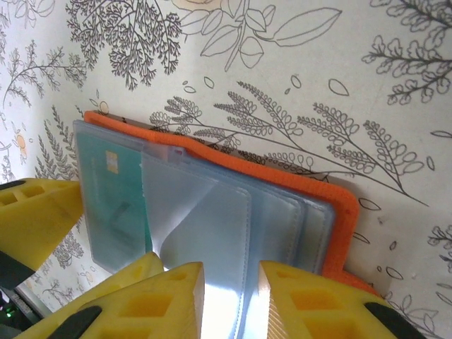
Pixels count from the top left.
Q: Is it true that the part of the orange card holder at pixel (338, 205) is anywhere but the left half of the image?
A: yes
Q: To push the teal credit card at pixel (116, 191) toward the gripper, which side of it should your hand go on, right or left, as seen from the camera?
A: left
